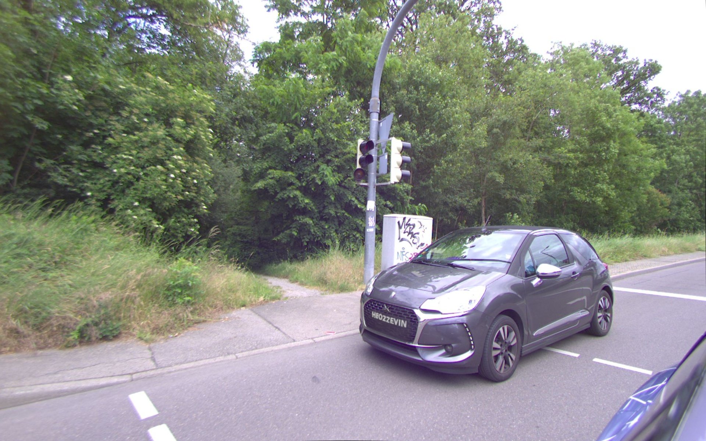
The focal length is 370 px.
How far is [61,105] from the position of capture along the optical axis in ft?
22.2

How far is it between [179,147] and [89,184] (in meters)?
1.94

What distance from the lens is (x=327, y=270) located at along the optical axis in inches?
328

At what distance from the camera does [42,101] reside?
7.04m

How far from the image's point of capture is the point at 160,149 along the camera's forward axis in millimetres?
7364

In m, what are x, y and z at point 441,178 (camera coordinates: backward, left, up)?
(-13.74, -3.52, 1.39)

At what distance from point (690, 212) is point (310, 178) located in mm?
36808

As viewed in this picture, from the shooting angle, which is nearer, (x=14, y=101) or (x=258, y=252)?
(x=14, y=101)

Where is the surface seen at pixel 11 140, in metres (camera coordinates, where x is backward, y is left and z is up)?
(-7.00, 6.47, 1.40)

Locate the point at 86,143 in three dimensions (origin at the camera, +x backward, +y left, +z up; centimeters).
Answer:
(-786, 564, 151)

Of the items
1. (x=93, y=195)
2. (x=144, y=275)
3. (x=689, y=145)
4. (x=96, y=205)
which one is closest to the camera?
(x=144, y=275)

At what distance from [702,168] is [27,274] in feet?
157

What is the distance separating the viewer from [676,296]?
7.49 m

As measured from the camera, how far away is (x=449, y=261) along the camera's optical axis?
4362mm

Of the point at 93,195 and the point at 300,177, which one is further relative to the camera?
the point at 300,177

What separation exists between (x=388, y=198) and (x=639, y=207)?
26.4m

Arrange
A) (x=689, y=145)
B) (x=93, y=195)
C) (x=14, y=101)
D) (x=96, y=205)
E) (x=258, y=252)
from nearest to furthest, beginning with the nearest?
(x=14, y=101), (x=93, y=195), (x=96, y=205), (x=258, y=252), (x=689, y=145)

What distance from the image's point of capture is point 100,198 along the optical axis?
29.1ft

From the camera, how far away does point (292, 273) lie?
9.50m

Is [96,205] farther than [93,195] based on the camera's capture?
Yes

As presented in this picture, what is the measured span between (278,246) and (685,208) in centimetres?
3536

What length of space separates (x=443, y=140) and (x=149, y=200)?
35.5 feet

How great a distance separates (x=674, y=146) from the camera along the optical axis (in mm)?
32390
